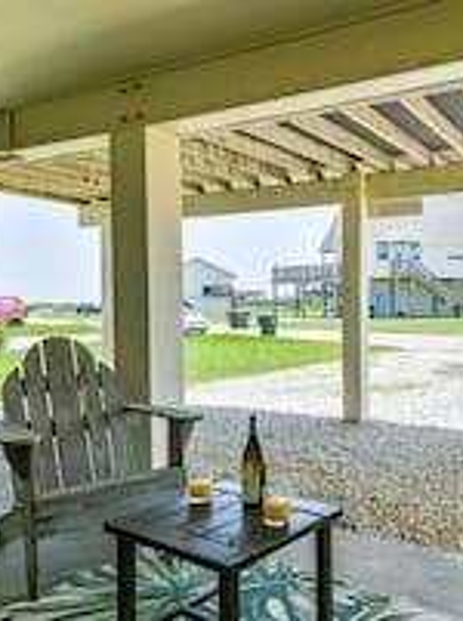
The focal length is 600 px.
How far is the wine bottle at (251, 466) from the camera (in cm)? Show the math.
Endpoints: (253, 413), (253, 509)
Real size: about 33.0 cm
Apparent size = 509 - 413 = 96 px
Distance = focal length * real size / apparent size = 600 * 33.0 / 96 = 206.2 cm
